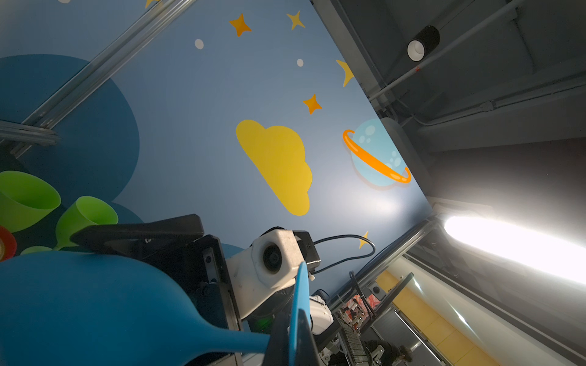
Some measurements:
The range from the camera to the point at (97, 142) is 62.4 cm.
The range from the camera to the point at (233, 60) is 63.4 cm.
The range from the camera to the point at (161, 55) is 60.8 cm.
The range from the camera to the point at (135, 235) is 13.9 cm.
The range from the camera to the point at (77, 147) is 61.9 cm.
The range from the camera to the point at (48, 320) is 8.5 cm.
